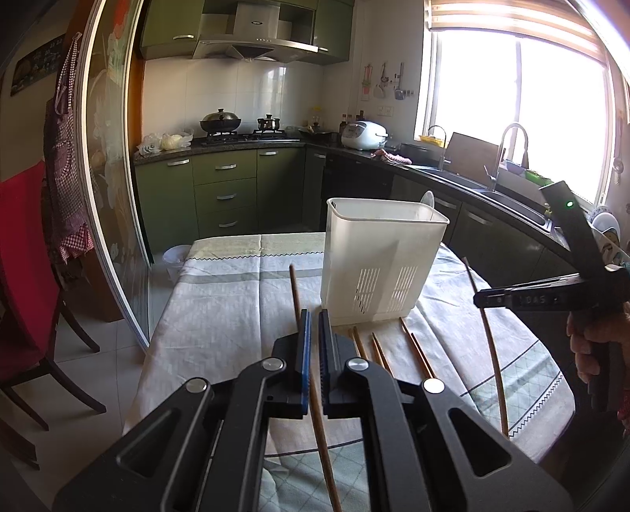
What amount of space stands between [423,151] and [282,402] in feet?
5.576

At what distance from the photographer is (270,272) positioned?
413 millimetres

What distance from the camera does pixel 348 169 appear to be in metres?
1.406

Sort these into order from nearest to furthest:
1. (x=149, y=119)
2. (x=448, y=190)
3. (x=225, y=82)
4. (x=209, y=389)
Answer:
1. (x=209, y=389)
2. (x=448, y=190)
3. (x=149, y=119)
4. (x=225, y=82)

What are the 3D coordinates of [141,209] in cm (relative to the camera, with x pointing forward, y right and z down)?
(132.1, -116.3, -33.0)

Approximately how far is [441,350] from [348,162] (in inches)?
51.83

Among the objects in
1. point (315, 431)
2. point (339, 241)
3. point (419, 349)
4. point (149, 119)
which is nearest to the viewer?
point (315, 431)

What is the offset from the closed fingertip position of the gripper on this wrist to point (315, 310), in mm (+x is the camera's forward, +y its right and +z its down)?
(212, 4, 41)

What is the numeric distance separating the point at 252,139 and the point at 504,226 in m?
1.705

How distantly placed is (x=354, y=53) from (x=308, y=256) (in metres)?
2.188

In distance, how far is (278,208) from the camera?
192.1 cm

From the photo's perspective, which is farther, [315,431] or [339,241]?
[339,241]

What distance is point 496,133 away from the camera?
106.0 centimetres

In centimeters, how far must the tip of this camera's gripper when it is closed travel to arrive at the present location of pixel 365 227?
13.4

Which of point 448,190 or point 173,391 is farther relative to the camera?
point 448,190

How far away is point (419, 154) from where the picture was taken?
4.579 ft

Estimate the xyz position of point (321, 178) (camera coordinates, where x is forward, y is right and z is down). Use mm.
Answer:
(1683, 61, -575)

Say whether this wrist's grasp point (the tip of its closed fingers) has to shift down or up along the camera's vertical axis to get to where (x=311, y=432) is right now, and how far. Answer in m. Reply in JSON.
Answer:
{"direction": "down", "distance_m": 0.135}

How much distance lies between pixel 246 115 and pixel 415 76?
1462 mm

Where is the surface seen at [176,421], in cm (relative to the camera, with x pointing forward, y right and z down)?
(5.1, -4.0, 4.8)

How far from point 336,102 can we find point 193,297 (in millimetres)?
2273

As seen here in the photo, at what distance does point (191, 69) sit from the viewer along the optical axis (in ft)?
4.458

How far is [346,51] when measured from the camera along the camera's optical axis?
1584mm

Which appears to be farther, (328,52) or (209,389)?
(328,52)

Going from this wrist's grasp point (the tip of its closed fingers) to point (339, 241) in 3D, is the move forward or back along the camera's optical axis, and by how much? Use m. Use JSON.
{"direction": "forward", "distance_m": 0.117}

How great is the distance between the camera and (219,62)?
1.445 metres

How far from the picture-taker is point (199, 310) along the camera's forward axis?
12.56 inches
